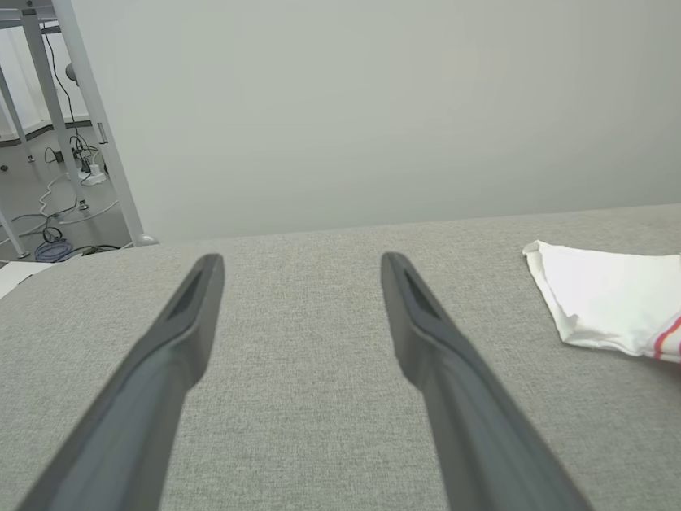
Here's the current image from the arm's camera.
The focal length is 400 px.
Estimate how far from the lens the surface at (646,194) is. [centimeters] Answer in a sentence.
The photo places the surface at (646,194) at a depth of 71.2 cm.
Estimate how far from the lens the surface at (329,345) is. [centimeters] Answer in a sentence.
The photo places the surface at (329,345) at a depth of 28.3 cm.
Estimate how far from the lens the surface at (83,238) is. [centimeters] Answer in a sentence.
The photo places the surface at (83,238) at a depth of 122.1 cm.
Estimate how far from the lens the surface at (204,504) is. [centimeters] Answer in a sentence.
The photo places the surface at (204,504) at a depth of 19.6 cm.
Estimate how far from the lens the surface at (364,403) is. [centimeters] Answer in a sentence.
The photo places the surface at (364,403) at a depth of 24.4 cm.
